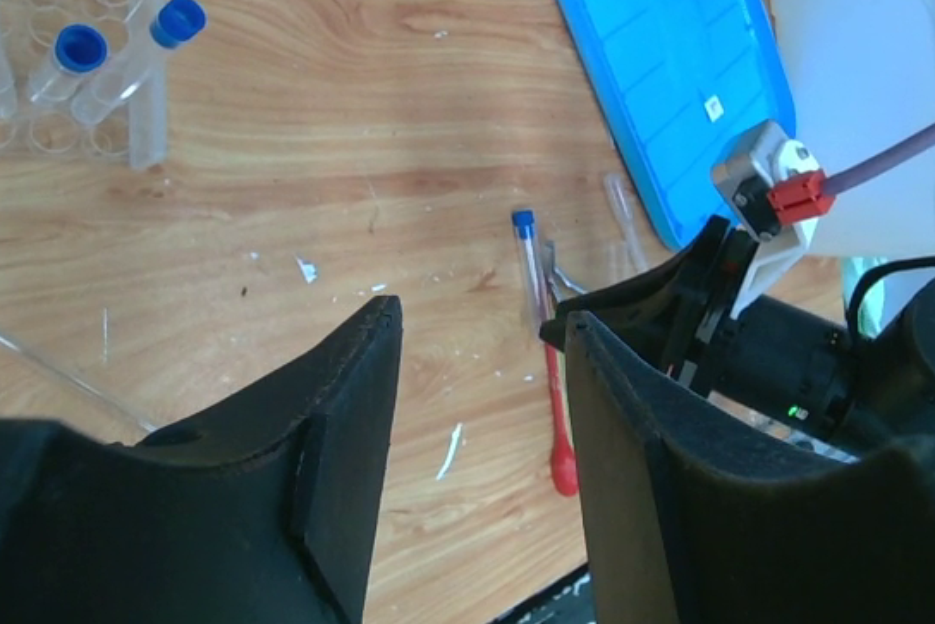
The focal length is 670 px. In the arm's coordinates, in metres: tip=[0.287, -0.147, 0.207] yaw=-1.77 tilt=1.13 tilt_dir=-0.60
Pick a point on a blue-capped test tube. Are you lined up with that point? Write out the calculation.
Blue-capped test tube: at (81, 48)
Going straight down, the gripper lands at: (205, 305)
Gap right in the picture: about -0.068 m
Gap up in the picture: about 0.076 m
Picture right, in the arm's axes = (cos(yaw), sin(yaw)) = (cos(-1.77), sin(-1.77)) = (-0.198, -0.980)
Picture up, in the arm's axes = (-sin(yaw), cos(yaw)) = (0.980, -0.198)
Move = gap right * picture right + gap up * picture up = -0.068 * (-0.198, -0.980) + 0.076 * (0.980, -0.198) = (0.088, 0.052) m
Goal = tip + move = (0.287, -0.147) + (0.088, 0.052) = (0.375, -0.095) m
Distance to move = sqrt(0.088^2 + 0.052^2) = 0.102 m
Lined up (within 0.02 m)? 0.102 >= 0.02, so no
